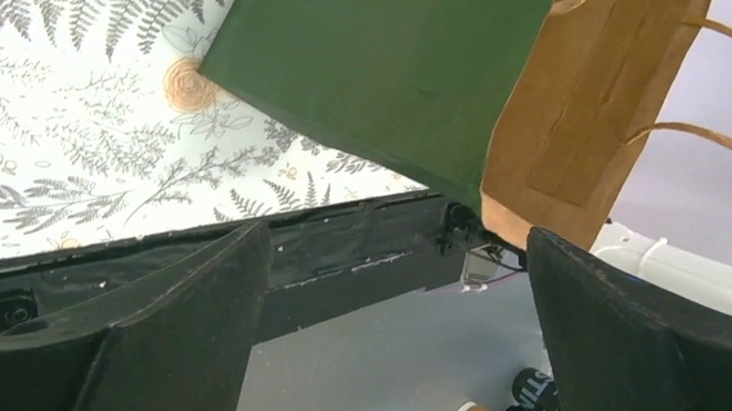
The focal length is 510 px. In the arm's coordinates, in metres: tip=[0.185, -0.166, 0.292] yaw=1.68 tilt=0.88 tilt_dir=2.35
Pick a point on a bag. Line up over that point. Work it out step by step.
Bag: pixel (384, 23)
Spot straight below the gripper: (118, 90)
Gap right in the image ≈ 0.067 m
Gap up in the image ≈ 0.051 m
Image right, in the arm's axes = (cos(yaw), sin(yaw)) = (cos(1.68), sin(1.68)) = (-0.109, 0.994)
Image up, in the arm's axes = (-sin(yaw), cos(yaw)) = (-0.994, -0.109)
Move = gap right × image right + gap up × image up = 0.067 × (-0.109, 0.994) + 0.051 × (-0.994, -0.109) = (-0.058, 0.061) m
New position = tip + move = (0.185, -0.166) + (-0.058, 0.061) = (0.127, -0.105) m
Distance to move = √((-0.058)² + 0.061²) = 0.084 m
Already lined up (within 0.02 m)? 0.084 ≥ 0.02, so no
